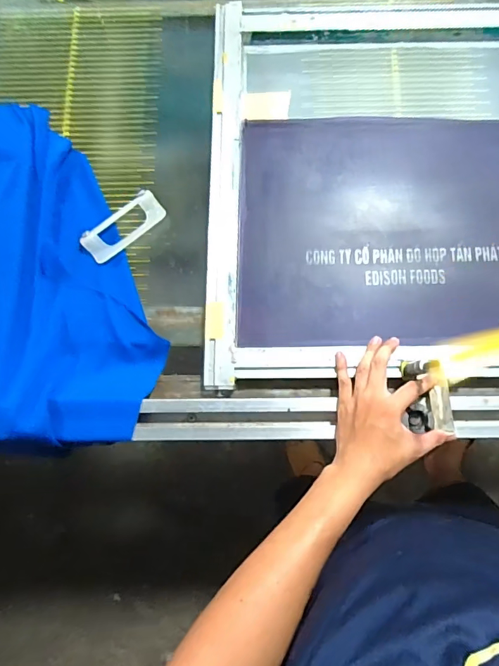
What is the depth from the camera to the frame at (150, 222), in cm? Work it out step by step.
Edge pixels: (88, 252), (158, 200)
Real span across the line of sight ≈ 12.3 cm
Span in the image = √((158 − 88)² + (252 − 200)²) = 87 px
Focal length ≈ 420 px
Depth = focal length × real span ÷ span in the image = 420 × 12.3 ÷ 87 = 59.4 cm
